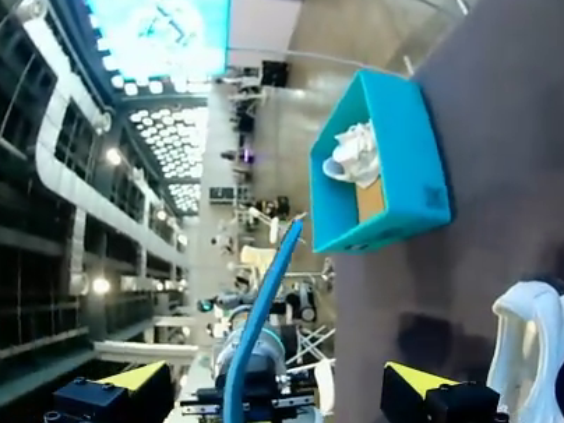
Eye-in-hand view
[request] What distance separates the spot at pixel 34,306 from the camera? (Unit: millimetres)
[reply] 3943 millimetres
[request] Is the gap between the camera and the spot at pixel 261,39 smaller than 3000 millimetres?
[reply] No
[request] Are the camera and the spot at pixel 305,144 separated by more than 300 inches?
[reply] No
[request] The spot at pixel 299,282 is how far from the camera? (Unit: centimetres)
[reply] 369.3 centimetres
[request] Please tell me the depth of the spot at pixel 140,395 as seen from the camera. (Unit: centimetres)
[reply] 7.3 centimetres
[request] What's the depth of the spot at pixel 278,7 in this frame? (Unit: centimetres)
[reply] 445.8 centimetres
